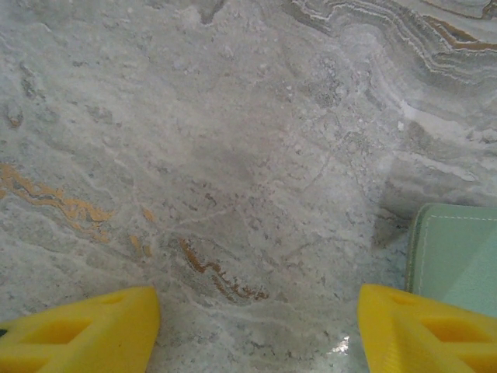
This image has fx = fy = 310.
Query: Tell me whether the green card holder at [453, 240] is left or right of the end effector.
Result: Right, as far as I can tell.
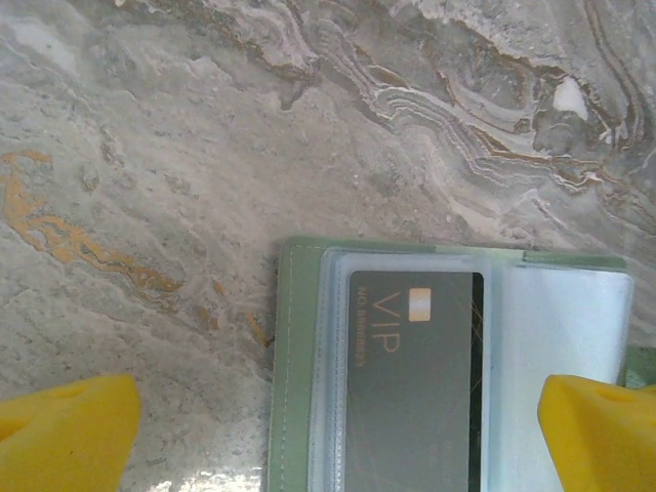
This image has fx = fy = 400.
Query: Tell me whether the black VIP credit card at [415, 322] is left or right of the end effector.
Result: Right, as far as I can tell.
